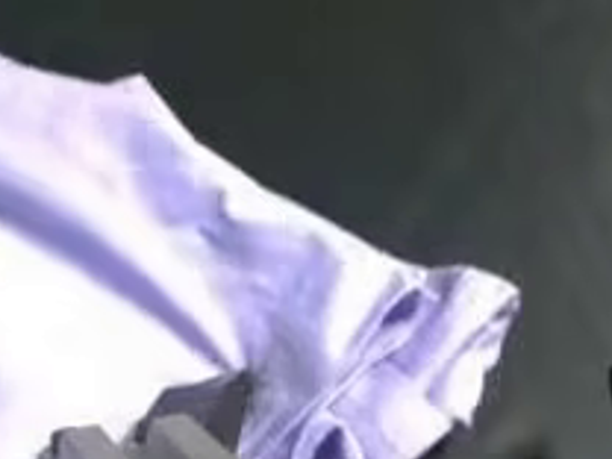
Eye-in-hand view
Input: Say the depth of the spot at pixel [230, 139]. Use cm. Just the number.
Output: 31.8
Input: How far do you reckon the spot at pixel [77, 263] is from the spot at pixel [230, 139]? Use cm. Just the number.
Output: 9.5
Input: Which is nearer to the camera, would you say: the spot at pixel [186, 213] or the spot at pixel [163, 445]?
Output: spot at pixel [163, 445]
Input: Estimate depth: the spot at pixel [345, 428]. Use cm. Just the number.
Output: 23.3
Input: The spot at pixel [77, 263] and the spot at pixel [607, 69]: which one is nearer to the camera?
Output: spot at pixel [77, 263]
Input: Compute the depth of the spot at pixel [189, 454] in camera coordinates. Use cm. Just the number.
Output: 17.8
